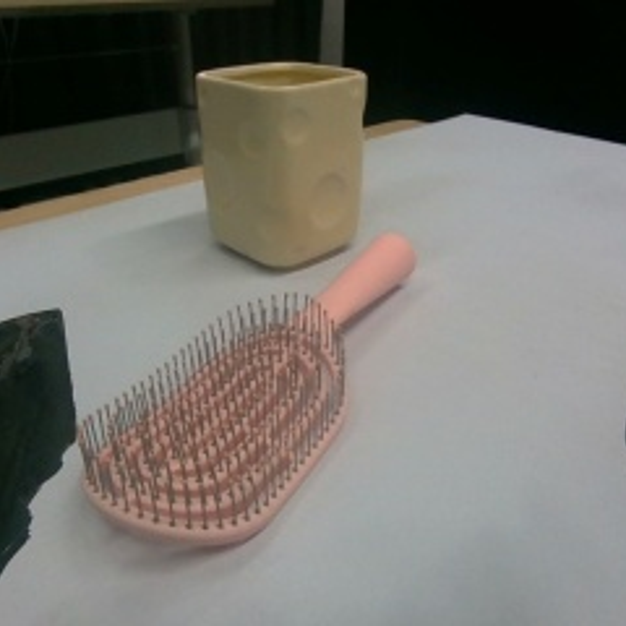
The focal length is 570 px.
1. Taking image rows numbered from the top, is the row of the cup minus the row of the hairbrush negative or positive?
negative
2. After a vertical flip (top swapped with bottom), which half of the image would the hairbrush be in, left or right?
left
3. If the image were displayed upside down on a monitor, which of the hairbrush or the cup would a viewer see further up the screen?
the hairbrush
